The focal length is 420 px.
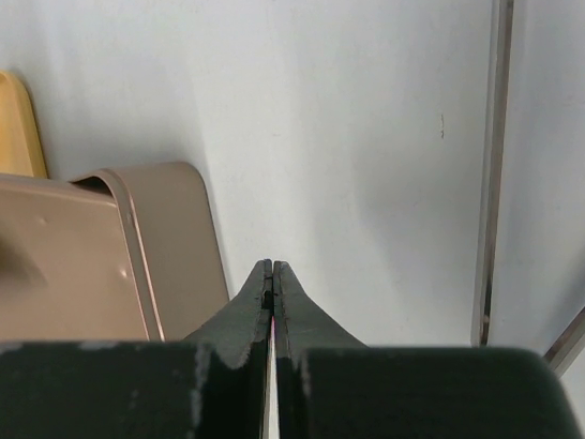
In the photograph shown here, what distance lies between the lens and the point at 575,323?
152 mm

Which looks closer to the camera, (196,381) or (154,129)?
(196,381)

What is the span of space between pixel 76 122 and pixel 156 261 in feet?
0.577

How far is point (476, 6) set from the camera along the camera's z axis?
15.2cm

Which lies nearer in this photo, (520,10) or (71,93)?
(520,10)

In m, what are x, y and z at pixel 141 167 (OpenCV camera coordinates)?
(-0.082, -0.028, 0.225)

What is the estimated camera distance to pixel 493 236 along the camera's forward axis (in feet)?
0.532

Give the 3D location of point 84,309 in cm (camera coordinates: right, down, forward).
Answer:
(-12.4, 5.4, 24.2)

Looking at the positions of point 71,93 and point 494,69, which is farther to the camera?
point 71,93

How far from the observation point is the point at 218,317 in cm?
9.4

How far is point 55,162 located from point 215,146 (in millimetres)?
193

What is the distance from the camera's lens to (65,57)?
310 millimetres

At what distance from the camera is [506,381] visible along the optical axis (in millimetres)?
32

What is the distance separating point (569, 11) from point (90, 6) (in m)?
0.281

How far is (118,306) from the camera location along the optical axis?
241 millimetres

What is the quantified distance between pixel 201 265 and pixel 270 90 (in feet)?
0.337

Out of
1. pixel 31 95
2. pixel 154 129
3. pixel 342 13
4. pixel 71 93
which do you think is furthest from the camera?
pixel 31 95

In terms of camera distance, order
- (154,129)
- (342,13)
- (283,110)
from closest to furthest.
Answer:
(342,13) → (283,110) → (154,129)

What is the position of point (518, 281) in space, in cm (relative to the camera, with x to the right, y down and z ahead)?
(8.5, 2.3, 16.1)

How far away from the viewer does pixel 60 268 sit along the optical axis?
0.235 m

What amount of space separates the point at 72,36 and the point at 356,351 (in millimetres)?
346

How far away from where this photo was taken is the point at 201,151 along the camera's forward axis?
24.5 centimetres

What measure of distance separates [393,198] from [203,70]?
0.426 feet
